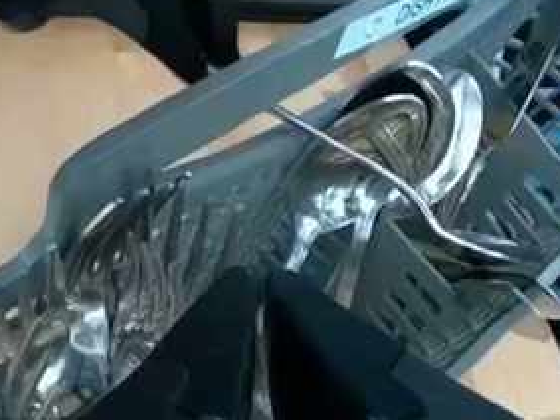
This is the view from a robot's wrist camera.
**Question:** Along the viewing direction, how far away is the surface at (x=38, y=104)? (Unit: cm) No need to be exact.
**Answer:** The camera is 37 cm from the surface at (x=38, y=104).

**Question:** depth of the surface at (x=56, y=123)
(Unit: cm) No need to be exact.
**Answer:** Looks like 37 cm.

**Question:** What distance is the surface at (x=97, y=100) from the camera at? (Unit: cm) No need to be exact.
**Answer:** Around 38 cm.

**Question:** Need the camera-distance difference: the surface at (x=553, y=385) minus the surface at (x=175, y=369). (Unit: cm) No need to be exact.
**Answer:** Roughly 33 cm.

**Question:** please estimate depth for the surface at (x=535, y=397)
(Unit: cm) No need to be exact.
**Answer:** Looks like 39 cm.

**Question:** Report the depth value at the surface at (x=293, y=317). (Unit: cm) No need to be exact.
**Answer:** Roughly 8 cm.

